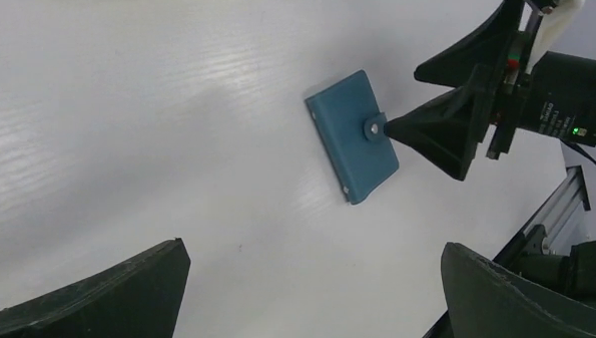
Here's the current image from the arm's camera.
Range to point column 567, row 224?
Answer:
roughly 28.9 inches
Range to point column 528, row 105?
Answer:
roughly 11.5 inches
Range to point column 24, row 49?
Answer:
roughly 10.3 inches
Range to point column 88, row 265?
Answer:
roughly 10.6 inches
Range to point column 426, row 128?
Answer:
roughly 13.6 inches
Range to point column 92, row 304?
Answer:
roughly 3.6 inches
